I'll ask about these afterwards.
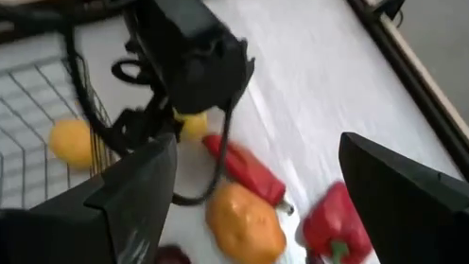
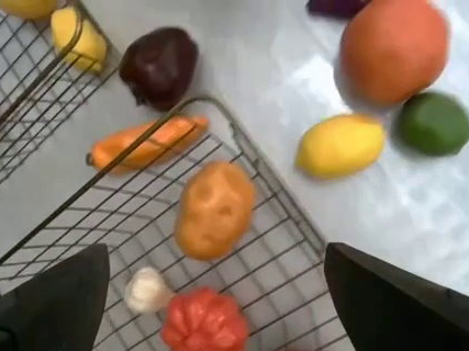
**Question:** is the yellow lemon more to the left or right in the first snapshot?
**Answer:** left

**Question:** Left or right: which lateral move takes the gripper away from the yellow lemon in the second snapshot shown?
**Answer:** left

